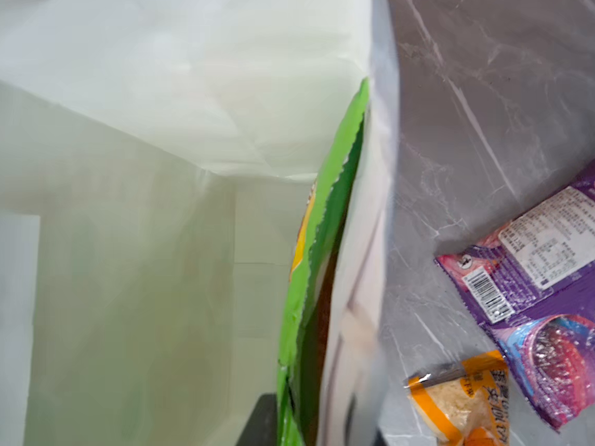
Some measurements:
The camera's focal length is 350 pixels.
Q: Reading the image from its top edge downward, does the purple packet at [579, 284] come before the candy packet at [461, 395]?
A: yes
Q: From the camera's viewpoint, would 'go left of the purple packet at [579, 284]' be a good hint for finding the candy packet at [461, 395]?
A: yes
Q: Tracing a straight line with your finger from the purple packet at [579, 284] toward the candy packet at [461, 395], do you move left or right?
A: left
